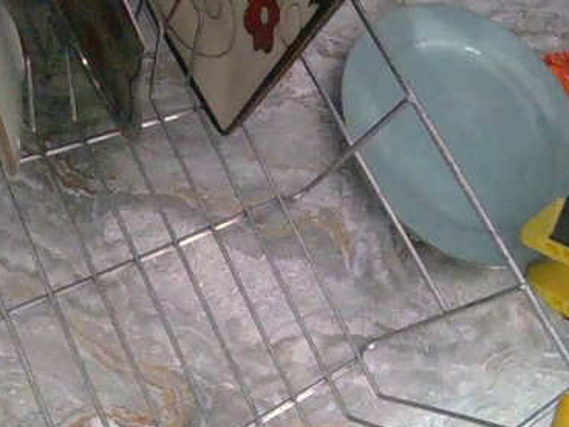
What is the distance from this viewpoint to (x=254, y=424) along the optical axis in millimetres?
355

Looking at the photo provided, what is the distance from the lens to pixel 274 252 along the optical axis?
1.331ft

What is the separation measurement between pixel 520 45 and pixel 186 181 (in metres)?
0.320

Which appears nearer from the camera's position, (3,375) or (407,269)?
(3,375)

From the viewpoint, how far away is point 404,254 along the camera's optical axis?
17.43 inches

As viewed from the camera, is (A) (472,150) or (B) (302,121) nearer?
(B) (302,121)

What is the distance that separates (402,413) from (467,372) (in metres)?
0.061

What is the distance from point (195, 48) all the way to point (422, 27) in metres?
0.223

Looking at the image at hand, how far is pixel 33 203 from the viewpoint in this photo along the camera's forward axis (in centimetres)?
35.6

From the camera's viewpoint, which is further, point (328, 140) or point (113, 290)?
point (328, 140)

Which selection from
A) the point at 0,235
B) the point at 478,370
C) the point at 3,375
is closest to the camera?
the point at 3,375

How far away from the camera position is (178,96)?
0.415m

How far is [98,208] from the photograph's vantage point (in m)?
0.371

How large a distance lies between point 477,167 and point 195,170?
22.6 centimetres

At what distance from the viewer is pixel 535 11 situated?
0.585 meters

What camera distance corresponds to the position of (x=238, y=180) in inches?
16.24

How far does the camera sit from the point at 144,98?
404 millimetres

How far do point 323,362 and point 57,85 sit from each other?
24.9 centimetres

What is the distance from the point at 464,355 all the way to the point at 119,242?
0.817 feet

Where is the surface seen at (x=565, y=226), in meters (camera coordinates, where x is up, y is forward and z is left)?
(-0.008, 0.410, -0.183)

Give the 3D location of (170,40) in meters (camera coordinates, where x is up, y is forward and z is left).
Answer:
(0.116, 0.401, 0.077)

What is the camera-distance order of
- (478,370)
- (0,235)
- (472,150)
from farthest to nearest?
(472,150) → (478,370) → (0,235)

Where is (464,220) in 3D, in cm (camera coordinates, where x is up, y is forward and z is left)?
(-0.5, 46.9, -13.5)
